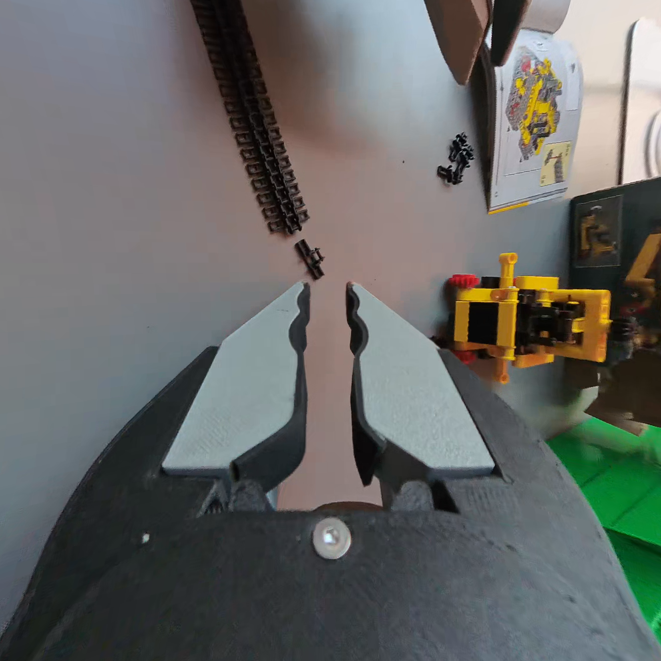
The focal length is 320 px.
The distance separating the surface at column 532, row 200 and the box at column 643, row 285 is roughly 0.098 meters.
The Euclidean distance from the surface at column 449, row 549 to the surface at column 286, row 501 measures 0.140 meters.
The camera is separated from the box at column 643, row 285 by 0.232 meters.
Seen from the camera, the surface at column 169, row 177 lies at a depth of 0.129 meters.
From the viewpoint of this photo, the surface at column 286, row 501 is 0.173 meters away.
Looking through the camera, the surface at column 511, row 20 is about 0.130 meters away.
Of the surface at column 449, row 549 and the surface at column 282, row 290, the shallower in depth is the surface at column 449, row 549.
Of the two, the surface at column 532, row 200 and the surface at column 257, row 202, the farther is the surface at column 532, row 200.
